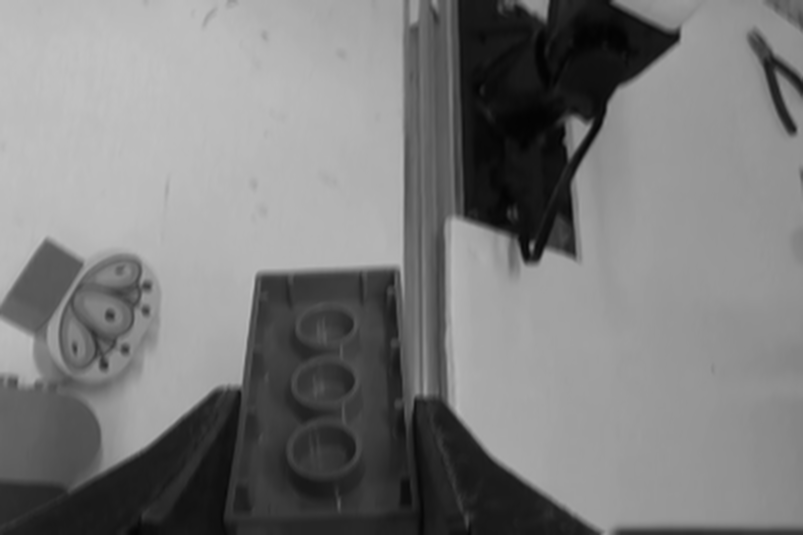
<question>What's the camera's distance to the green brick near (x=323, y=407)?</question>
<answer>14.0 cm</answer>
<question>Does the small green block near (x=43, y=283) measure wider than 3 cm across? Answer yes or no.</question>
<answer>no</answer>
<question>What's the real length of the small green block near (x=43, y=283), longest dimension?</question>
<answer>4.0 cm</answer>
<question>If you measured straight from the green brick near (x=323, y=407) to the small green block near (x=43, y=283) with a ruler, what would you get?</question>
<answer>22.9 cm</answer>
